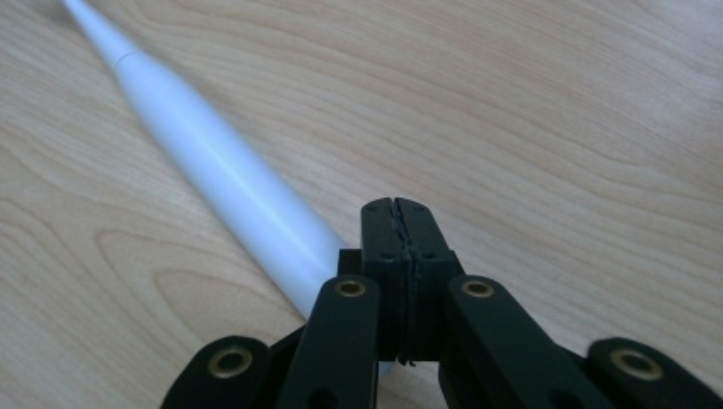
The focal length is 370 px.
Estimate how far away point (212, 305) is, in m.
0.127
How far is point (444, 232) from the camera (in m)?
0.138
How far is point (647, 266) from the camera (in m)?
0.135
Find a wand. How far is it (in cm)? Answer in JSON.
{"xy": [222, 171], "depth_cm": 13.2}
